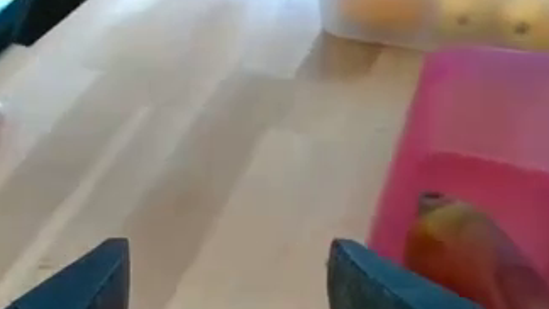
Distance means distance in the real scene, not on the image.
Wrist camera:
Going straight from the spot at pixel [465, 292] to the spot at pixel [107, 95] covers 26.8 cm.
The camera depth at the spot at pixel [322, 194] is 32.2 cm.
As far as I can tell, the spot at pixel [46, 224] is 31.1 cm from the camera.
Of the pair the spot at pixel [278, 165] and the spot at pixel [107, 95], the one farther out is the spot at pixel [107, 95].
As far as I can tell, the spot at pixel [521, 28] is 37.7 cm from the camera.
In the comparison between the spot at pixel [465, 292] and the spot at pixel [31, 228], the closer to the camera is the spot at pixel [465, 292].
